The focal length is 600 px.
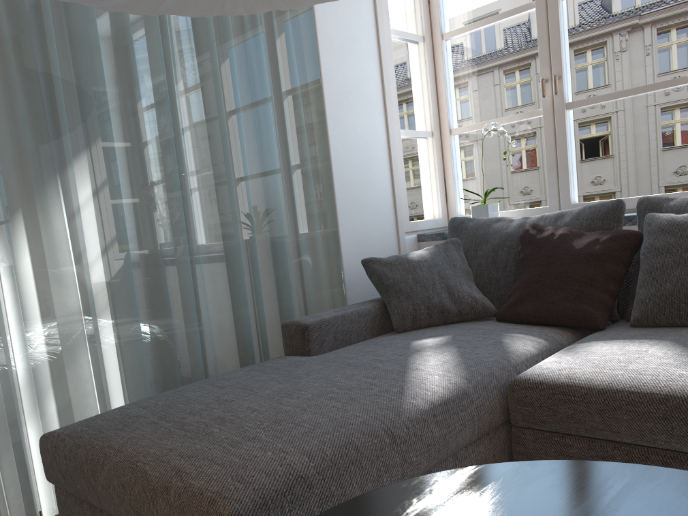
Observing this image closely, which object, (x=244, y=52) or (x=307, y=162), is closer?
(x=244, y=52)

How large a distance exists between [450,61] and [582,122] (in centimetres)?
2457

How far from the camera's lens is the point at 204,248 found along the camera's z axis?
7.87 ft

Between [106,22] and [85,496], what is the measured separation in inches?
62.2

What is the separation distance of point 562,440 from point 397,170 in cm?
193

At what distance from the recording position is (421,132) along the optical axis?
3499mm

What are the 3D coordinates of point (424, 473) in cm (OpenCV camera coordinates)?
(21, 55, 151)

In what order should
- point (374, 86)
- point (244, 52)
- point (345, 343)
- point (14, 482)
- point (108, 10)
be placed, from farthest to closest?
point (374, 86) > point (244, 52) > point (345, 343) > point (14, 482) > point (108, 10)

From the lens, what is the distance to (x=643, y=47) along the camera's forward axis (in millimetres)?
53672

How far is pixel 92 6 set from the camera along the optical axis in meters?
1.51

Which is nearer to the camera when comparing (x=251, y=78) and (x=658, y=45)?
(x=251, y=78)

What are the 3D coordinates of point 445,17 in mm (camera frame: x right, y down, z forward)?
(6284, -14870, 38672)

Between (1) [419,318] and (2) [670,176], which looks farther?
(2) [670,176]

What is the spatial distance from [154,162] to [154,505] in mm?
1372

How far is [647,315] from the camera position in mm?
2054

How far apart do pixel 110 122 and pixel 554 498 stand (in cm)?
190

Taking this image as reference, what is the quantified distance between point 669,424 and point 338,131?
2.02 metres

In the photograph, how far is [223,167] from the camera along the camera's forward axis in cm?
249

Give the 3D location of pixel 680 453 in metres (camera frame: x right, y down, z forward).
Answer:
(0.84, 0.49, 1.46)

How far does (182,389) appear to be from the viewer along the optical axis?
193 cm

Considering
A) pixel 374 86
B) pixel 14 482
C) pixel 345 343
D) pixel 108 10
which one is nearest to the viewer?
pixel 108 10

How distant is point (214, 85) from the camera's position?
248 cm

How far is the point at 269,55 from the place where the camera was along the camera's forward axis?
270cm
